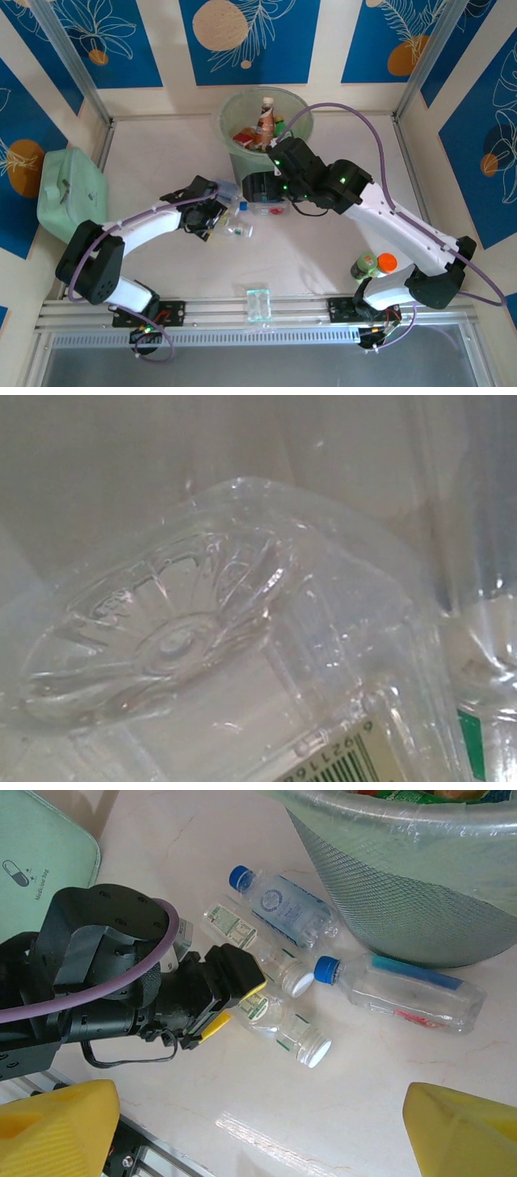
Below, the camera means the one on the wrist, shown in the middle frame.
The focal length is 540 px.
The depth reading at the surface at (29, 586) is 93 mm.
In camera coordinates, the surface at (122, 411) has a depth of 89 mm.
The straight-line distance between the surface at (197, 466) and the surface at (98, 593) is 28 mm.
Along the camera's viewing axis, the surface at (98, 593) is 95 mm out.
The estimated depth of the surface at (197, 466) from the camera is 96 mm.
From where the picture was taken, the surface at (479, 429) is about 114 mm away.
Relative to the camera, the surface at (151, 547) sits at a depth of 99 mm.
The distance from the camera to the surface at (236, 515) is 100 mm.
